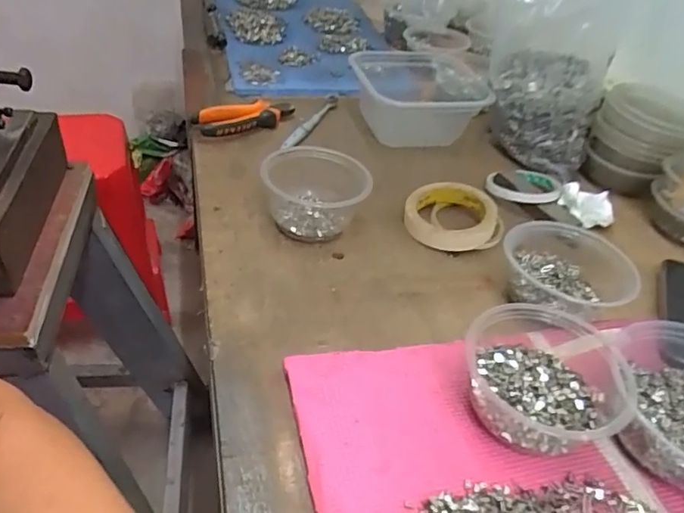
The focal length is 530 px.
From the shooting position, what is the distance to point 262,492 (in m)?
0.363

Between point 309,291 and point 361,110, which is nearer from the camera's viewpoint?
point 309,291

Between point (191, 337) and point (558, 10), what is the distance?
3.322ft

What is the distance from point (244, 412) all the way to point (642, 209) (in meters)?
0.562

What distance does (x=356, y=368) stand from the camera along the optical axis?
442 millimetres

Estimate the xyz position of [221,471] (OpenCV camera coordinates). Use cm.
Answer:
(-8.6, 15.3, 37.3)

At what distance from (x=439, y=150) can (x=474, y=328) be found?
37.3 centimetres

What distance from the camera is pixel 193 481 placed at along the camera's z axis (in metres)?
1.095

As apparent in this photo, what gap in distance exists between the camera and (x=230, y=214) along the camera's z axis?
0.589 m

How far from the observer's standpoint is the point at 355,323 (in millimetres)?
496

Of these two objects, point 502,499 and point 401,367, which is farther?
point 401,367

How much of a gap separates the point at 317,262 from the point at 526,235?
209 mm

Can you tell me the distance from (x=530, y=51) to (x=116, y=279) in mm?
680

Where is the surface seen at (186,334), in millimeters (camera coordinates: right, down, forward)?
(-384, 191, 1289)

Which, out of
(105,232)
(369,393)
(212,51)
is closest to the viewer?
(369,393)

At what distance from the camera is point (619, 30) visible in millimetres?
840

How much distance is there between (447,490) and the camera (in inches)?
14.72

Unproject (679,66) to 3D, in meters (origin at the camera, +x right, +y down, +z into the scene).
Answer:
(0.541, -0.306, 0.904)

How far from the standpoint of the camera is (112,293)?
818 millimetres

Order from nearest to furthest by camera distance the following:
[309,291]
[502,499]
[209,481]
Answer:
[502,499] < [309,291] < [209,481]

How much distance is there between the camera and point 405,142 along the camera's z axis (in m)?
0.787

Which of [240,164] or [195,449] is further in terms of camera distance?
[195,449]

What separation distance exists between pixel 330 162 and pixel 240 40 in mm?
480
